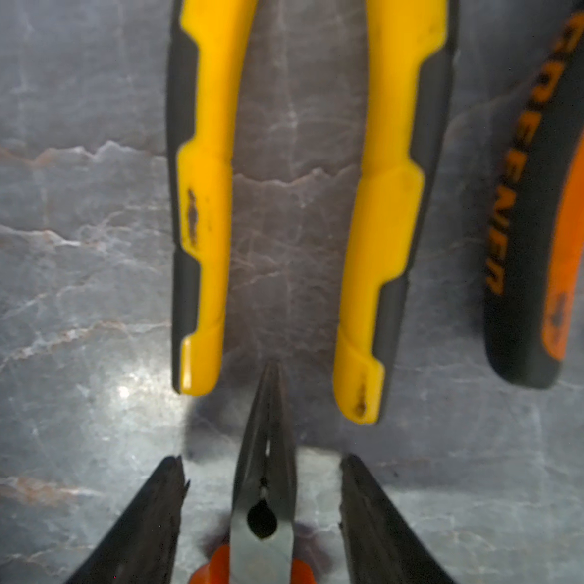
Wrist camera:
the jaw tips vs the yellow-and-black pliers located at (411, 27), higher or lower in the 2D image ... lower
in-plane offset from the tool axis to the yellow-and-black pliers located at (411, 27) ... 0.024 m to the right and 0.099 m up
